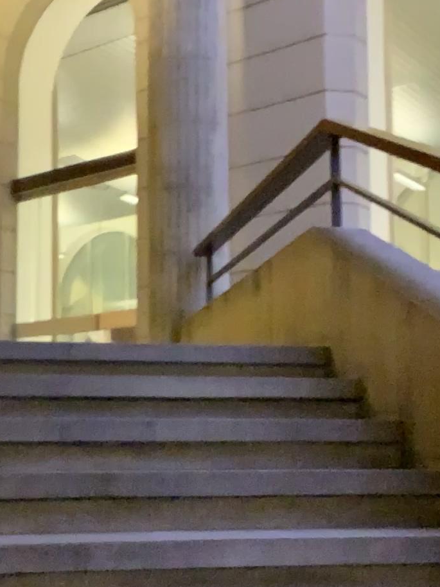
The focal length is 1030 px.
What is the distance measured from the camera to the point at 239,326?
4779 mm

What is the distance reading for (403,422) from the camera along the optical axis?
3212 millimetres

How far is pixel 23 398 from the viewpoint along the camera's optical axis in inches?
125

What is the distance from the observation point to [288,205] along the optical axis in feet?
15.2

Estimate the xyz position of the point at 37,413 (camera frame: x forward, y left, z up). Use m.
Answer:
(3.08, 0.55, -0.36)

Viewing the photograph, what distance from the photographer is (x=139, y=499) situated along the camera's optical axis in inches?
107

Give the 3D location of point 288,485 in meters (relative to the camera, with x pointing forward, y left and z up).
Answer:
(2.83, -0.19, -0.53)

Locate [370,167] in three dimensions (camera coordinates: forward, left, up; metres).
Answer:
(4.07, -0.58, 0.49)

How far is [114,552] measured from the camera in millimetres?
2439

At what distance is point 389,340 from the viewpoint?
11.0 feet

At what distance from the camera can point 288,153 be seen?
15.1ft

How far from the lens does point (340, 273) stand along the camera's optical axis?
148 inches
